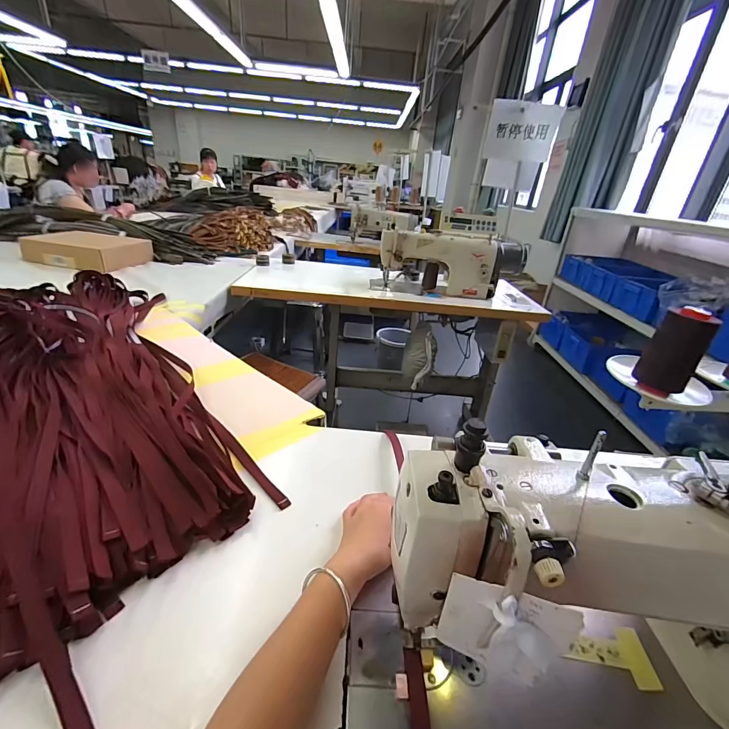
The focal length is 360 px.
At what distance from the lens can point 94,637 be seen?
13.12 inches

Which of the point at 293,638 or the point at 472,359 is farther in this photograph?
the point at 472,359

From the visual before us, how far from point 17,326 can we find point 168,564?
623 mm

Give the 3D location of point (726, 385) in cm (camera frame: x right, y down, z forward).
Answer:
(52.2, 3.0, 52.5)

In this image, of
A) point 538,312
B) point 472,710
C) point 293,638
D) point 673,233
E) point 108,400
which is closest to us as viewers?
point 293,638

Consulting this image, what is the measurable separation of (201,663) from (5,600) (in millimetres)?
183

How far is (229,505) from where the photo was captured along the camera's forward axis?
0.44m

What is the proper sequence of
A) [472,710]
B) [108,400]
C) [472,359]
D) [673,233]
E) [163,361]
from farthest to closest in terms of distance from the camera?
[673,233], [472,359], [163,361], [108,400], [472,710]

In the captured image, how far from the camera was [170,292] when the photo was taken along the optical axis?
1203mm

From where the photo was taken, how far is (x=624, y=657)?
1.209 feet

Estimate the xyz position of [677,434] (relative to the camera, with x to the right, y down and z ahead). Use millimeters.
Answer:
(1373, 308, 1602)

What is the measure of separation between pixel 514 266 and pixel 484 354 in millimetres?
455

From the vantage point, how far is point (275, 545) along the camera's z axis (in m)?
0.44

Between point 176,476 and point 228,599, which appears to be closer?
point 228,599

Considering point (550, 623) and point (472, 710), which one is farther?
point (472, 710)

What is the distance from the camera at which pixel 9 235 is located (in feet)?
4.94

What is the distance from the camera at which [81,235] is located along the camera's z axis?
1.40 m

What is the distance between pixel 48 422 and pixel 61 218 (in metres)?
1.59

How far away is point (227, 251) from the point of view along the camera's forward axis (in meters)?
1.77

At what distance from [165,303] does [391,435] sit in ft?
2.81

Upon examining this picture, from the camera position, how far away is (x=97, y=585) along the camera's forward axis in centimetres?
35.3

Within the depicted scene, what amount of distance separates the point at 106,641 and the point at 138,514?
0.397ft

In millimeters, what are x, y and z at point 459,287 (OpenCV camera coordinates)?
(382, -311, 1471)
